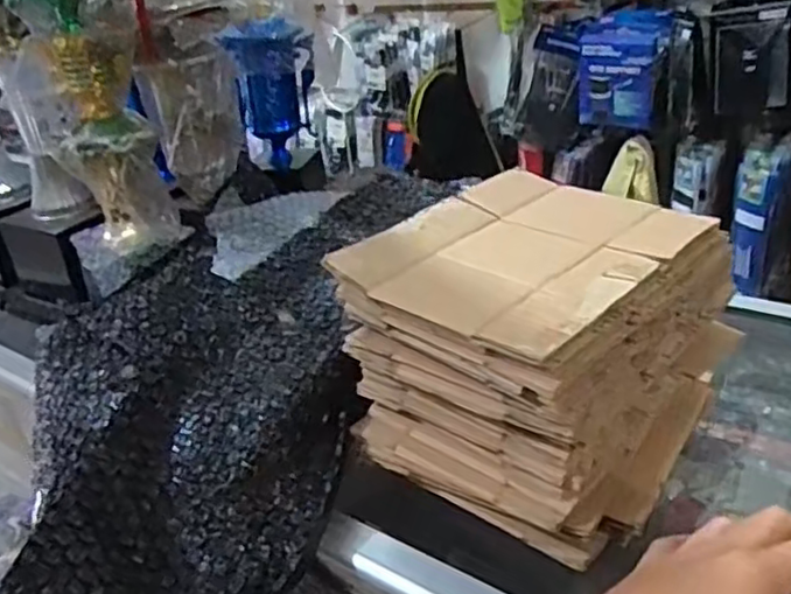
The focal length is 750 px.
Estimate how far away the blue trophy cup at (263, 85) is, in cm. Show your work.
Edge pixels: (243, 22), (287, 170)
Real size ≈ 17.0 cm
Apparent size = sqrt((287 - 243)^2 + (170 - 22)^2) = 154 px
Depth = focal length * real size / apparent size = 750 * 17.0 / 154 = 82.8 cm
